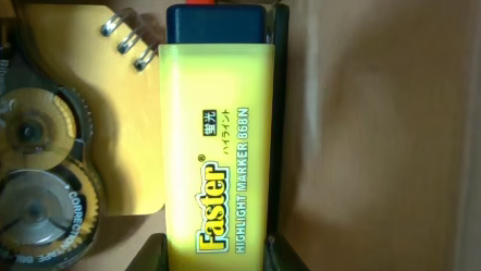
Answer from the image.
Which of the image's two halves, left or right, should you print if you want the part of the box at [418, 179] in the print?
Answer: right
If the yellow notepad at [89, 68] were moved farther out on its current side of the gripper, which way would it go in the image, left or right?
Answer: left
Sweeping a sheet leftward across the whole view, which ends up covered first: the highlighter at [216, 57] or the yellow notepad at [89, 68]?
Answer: the highlighter
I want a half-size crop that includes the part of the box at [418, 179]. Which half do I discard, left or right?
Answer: left
